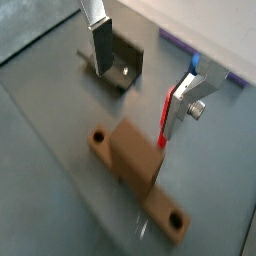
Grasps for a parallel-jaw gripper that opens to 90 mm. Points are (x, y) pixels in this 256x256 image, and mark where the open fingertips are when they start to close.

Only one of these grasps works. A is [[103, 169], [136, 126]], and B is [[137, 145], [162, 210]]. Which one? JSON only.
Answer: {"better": "A", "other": "finger_hits_object"}

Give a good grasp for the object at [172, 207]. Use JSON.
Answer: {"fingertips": [[113, 180], [142, 130]]}

